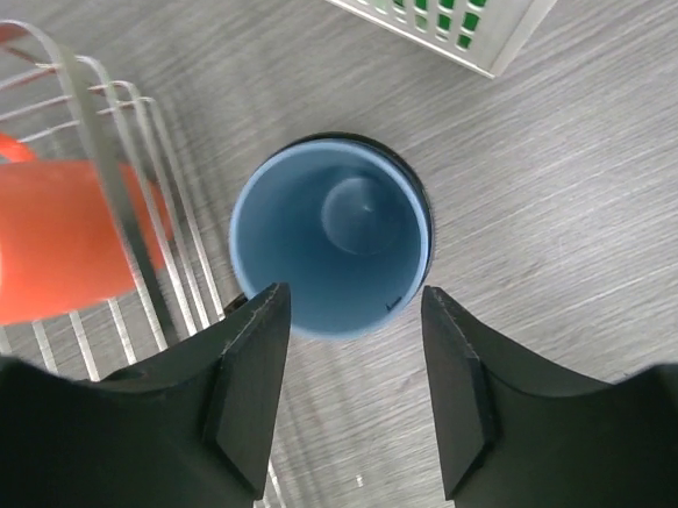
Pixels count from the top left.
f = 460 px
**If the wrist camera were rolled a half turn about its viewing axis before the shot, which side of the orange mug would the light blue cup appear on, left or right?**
left

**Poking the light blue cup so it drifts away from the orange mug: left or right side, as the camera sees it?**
left

